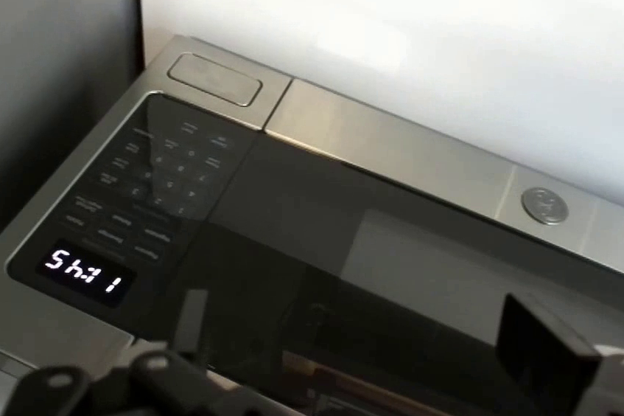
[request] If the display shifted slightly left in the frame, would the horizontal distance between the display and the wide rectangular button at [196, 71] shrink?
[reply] no
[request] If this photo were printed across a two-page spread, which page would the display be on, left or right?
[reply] left
